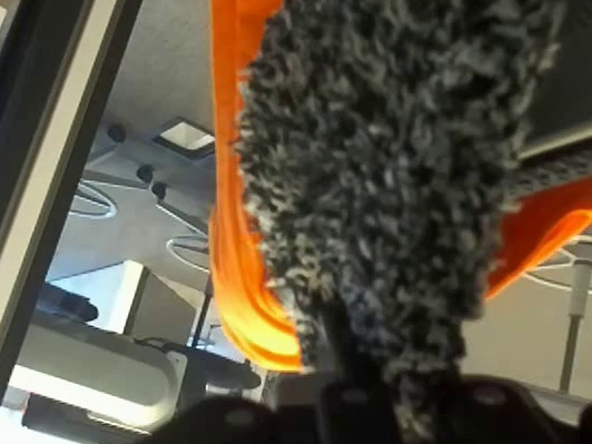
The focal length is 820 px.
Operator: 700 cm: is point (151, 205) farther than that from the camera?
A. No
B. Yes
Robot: A
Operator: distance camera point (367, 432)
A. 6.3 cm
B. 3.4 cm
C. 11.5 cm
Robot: C
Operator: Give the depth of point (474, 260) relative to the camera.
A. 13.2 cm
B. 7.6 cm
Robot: A
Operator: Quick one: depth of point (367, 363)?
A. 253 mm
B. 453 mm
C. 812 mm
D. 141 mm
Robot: D
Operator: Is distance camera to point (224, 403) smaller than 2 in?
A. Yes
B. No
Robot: B
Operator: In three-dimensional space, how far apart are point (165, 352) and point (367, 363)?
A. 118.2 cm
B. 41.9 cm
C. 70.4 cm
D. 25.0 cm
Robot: C
